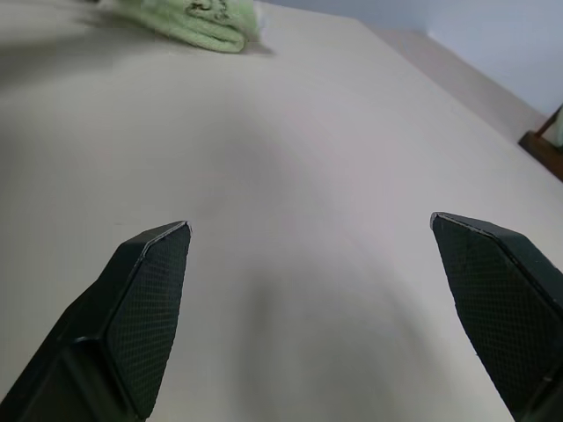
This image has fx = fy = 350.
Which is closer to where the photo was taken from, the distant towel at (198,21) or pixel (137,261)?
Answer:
Pixel (137,261).
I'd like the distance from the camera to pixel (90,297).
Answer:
6.2 cm.
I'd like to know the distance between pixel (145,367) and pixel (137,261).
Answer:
2.1 cm.
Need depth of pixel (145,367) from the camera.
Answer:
7.0 cm.
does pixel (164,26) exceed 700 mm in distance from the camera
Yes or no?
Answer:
No.
